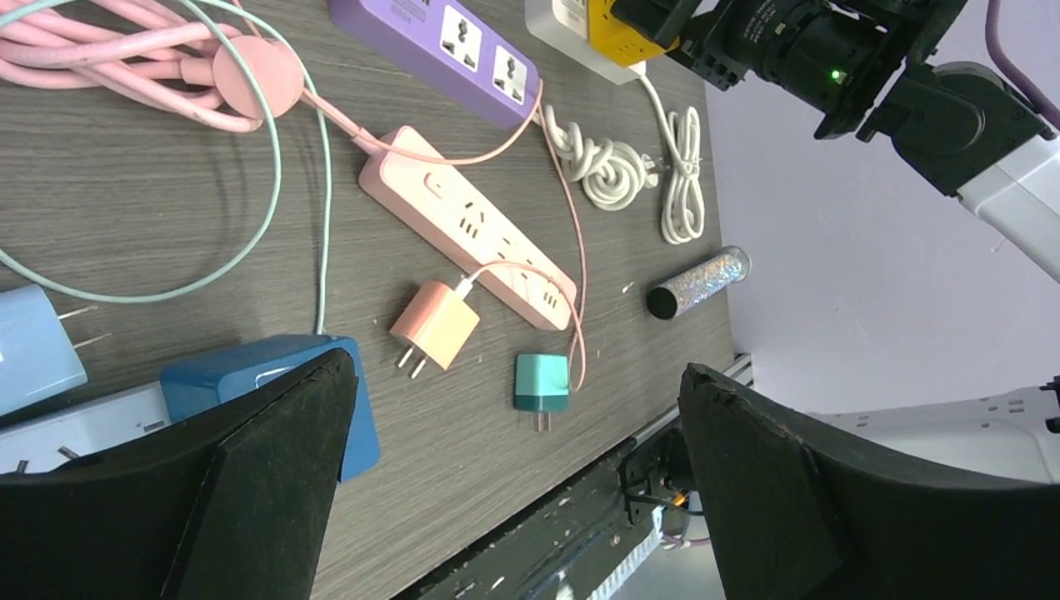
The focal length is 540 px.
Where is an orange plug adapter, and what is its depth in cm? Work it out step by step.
Pixel: (435, 324)
Endpoints: (408, 305), (463, 345)
Size in the image = √((463 - 408)² + (345 - 305)²) = 68 px
Actual size ≈ 4.5 cm
Distance from the camera = focal length × actual size / size in the image = 540 × 4.5 / 68 = 35.7 cm
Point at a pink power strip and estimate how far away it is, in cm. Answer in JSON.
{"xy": [425, 193], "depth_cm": 33.9}
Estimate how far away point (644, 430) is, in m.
0.589
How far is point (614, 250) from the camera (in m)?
0.558
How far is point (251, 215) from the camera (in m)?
0.284
